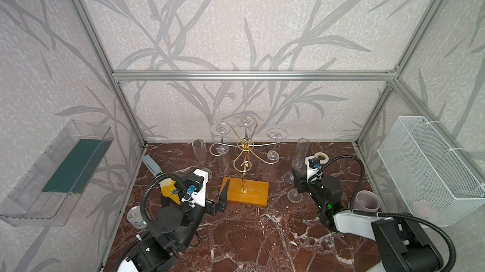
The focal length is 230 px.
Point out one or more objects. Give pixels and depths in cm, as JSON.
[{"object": "back-right clear wine glass", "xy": [277, 134], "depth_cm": 80.2}, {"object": "back-centre clear wine glass", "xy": [248, 122], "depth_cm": 82.6}, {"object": "white wire basket", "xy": [446, 190], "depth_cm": 61.6}]
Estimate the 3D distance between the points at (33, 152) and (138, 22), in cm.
55.7
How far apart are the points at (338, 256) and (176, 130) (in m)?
0.953
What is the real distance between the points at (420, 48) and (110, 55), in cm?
120.2
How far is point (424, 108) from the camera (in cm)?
83.1
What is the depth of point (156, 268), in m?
0.490
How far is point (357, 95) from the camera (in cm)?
107.8
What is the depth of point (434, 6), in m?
0.767
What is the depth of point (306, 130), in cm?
124.4
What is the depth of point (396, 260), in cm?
46.1
